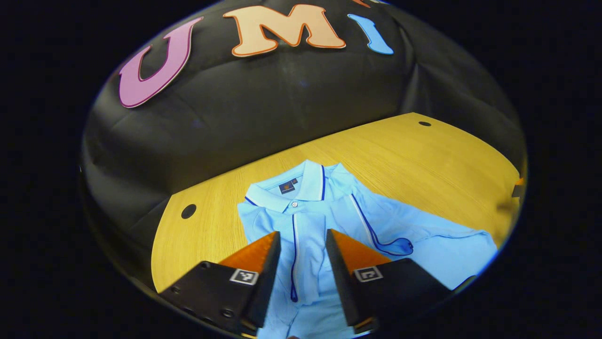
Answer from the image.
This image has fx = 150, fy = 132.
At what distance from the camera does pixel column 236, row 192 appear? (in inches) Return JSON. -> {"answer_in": 12.2}
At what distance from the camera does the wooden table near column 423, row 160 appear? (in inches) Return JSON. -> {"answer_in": 10.4}
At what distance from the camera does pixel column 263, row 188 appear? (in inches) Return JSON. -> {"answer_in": 11.5}
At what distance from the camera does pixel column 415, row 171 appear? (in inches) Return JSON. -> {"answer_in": 9.8}
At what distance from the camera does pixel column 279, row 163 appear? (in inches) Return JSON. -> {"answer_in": 14.8}
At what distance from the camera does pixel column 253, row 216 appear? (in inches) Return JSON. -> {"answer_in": 9.3}
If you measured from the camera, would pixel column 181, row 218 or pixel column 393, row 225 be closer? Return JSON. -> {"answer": "pixel column 393, row 225"}
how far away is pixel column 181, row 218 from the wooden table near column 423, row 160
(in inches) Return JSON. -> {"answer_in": 23.7}
